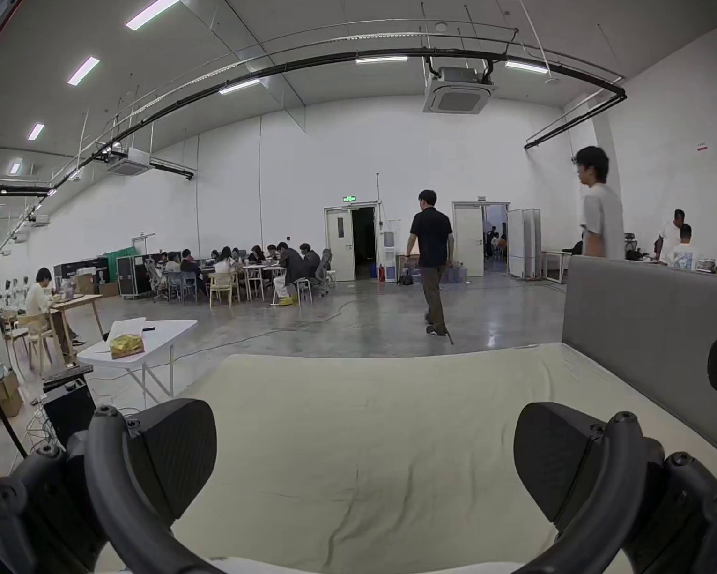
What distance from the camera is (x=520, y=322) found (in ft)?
10.016

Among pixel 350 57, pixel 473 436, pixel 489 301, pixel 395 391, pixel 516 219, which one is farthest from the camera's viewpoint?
pixel 516 219

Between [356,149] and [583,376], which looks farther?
[356,149]

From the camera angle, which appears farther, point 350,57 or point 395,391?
point 350,57

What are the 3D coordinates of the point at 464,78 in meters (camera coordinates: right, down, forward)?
(1.483, -2.945, 2.788)

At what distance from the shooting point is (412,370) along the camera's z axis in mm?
1191

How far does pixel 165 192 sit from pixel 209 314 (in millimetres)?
6444

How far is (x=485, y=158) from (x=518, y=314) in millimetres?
5179

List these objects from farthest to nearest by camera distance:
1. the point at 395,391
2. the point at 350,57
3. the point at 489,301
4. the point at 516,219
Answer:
the point at 516,219
the point at 489,301
the point at 350,57
the point at 395,391

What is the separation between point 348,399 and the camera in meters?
0.995

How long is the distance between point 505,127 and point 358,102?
442.3cm

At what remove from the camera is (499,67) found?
4.371 meters

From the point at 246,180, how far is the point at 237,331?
5.610 meters

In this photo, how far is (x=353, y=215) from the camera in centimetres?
746.0

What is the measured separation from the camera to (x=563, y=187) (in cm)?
607.6

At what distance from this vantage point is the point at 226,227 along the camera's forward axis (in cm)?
747.4

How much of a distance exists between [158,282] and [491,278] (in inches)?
341.53

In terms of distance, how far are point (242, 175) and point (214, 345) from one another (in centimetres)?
619.4

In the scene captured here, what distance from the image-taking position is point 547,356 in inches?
43.38

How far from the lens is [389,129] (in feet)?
21.560

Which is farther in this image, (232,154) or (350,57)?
(232,154)

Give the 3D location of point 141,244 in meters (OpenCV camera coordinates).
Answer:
(-8.158, -1.490, 7.767)

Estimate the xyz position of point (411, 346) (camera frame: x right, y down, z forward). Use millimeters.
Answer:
(556, 627, 2709)
